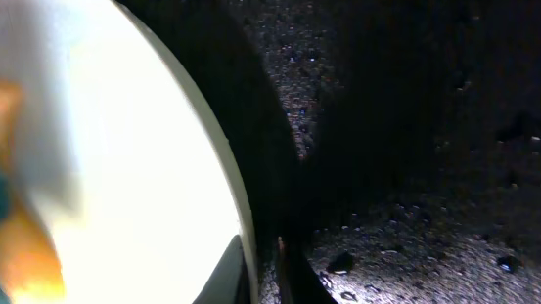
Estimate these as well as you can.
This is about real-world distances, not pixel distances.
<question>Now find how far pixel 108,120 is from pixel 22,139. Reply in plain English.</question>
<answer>The distance is about 45 mm.</answer>
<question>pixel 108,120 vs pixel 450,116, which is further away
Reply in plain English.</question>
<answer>Pixel 108,120 is more distant.</answer>
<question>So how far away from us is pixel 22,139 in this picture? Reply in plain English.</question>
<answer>Depth: 116 mm.</answer>
